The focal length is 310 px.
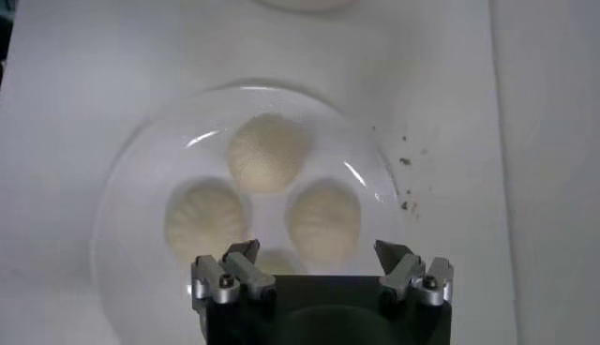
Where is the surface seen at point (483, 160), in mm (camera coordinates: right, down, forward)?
(241, -21, 414)

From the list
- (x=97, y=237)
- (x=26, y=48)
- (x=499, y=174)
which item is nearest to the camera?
(x=97, y=237)

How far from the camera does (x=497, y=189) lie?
411mm

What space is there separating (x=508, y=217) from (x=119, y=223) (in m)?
0.462

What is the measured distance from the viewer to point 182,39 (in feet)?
1.180

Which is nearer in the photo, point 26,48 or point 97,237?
point 97,237

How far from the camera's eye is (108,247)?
0.296 metres

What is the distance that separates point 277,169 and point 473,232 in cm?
26.4

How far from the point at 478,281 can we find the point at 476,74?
0.280 m

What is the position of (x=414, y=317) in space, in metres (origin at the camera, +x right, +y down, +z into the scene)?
(0.050, 0.063, 0.138)

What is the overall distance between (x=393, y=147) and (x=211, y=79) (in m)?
0.235

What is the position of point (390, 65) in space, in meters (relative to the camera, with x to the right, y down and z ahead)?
(0.115, -0.147, 0.411)

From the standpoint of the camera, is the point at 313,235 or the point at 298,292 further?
the point at 313,235

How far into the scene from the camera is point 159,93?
34.4 cm

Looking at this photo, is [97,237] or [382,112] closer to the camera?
[97,237]

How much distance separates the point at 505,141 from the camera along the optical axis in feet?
1.385

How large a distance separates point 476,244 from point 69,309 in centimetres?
45.5

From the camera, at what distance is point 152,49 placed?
35.1 centimetres

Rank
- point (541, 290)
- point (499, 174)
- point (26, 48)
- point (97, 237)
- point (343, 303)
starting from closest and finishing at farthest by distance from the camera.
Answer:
point (343, 303), point (97, 237), point (26, 48), point (541, 290), point (499, 174)

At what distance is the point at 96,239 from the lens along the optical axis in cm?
29.3

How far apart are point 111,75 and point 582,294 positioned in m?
0.554

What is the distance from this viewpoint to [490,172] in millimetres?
414

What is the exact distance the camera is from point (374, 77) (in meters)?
0.403
